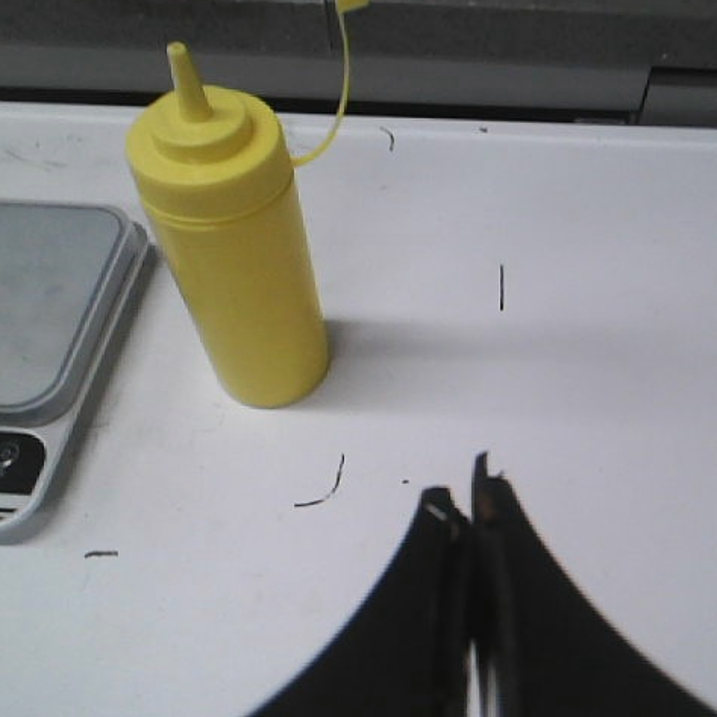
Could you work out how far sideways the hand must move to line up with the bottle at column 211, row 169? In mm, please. Left 96mm.
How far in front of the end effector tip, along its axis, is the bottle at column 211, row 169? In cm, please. 18.7cm.
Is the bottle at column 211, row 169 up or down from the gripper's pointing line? Up.
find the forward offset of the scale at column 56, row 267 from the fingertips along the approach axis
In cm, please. 30.2cm.
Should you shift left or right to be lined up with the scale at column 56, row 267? Left.
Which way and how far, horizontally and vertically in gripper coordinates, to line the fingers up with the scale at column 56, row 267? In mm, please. Left 225mm, then down 39mm.
